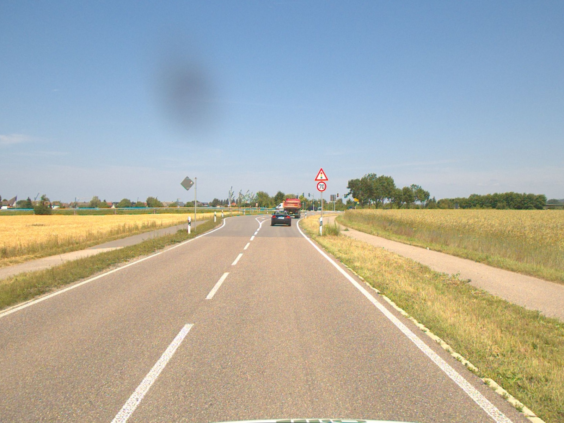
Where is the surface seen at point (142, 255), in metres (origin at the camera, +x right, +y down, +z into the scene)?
(-4.61, 1.36, 18.86)

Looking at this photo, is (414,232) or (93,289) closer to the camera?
(93,289)

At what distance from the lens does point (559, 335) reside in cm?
780

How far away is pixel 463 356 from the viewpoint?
6009 millimetres

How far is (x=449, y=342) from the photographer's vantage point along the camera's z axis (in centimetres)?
675

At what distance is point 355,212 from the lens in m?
70.8

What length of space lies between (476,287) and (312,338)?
307 inches

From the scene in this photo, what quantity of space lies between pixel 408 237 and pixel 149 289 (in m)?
25.2

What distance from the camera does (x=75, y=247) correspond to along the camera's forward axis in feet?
95.7

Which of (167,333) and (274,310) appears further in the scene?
(274,310)

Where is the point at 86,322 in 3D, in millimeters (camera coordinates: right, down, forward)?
(-2638, 1434, 7742)

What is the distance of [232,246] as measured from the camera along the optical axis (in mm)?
22700

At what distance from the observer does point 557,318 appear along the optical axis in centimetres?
947

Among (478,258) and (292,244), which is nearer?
(478,258)

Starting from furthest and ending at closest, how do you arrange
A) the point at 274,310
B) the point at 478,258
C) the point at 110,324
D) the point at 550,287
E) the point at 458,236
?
the point at 458,236
the point at 478,258
the point at 550,287
the point at 274,310
the point at 110,324

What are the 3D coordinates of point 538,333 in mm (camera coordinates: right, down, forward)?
(3630, 1656, 8017)

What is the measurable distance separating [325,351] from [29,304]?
5435 millimetres

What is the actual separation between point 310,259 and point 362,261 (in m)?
1.65

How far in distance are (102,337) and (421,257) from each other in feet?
54.6

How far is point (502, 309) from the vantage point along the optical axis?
957 cm

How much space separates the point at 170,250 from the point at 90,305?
1143cm

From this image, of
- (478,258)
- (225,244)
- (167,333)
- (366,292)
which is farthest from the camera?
(225,244)

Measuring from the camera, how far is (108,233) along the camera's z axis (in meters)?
41.0
